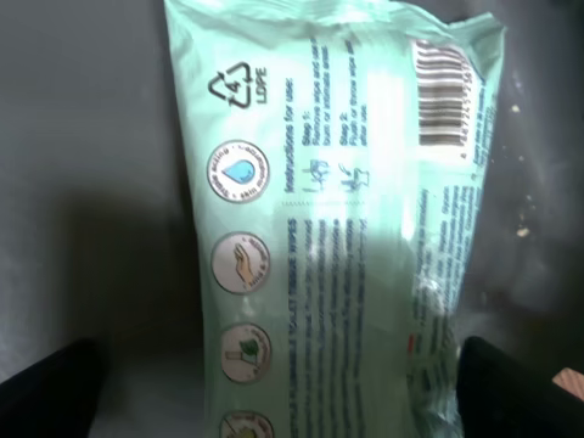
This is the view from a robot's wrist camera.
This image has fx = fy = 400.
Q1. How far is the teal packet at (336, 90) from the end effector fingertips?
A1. 2.5 in.

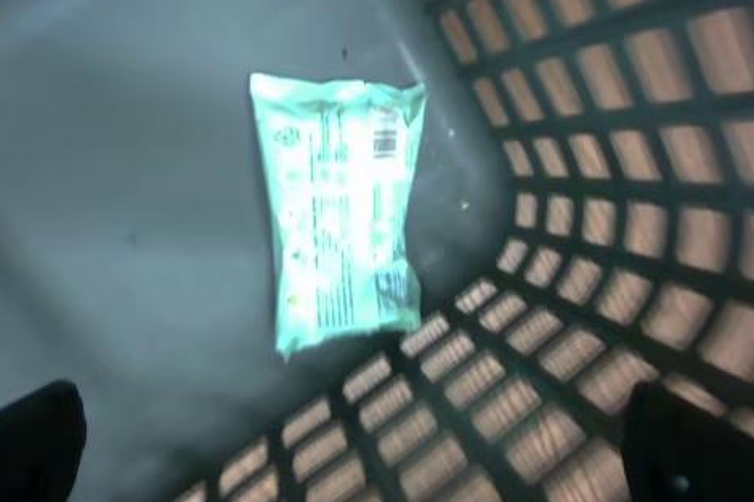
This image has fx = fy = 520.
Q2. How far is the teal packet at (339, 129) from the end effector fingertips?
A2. 6.6 in.

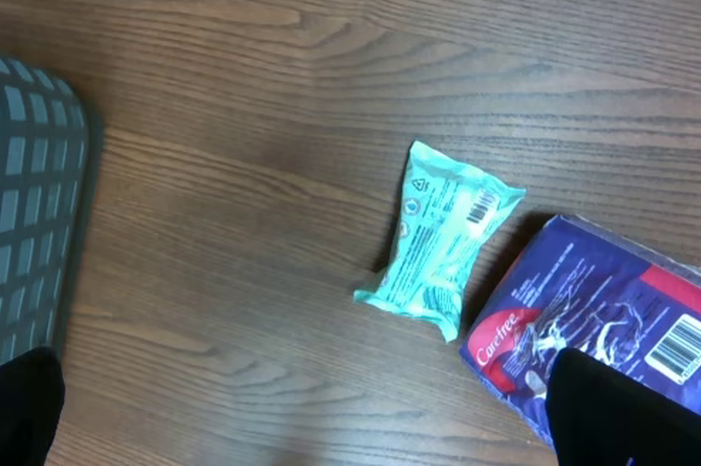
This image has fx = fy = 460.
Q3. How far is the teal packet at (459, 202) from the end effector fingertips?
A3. 10.3 in.

